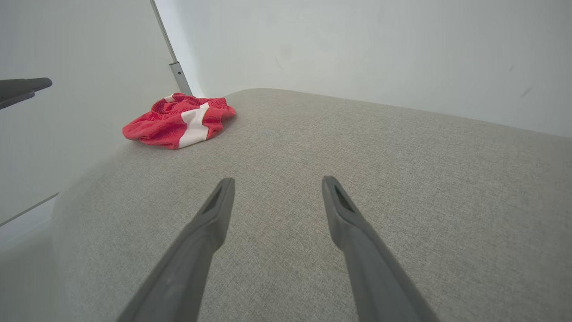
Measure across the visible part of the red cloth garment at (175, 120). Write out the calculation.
True span ≈ 17.3 cm
Edges: (125, 137), (227, 104)
Span in the image = √((227 − 125)² + (137 − 104)²) = 107 px
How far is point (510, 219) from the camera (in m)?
0.151
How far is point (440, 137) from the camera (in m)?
0.244
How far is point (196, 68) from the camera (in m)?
0.995
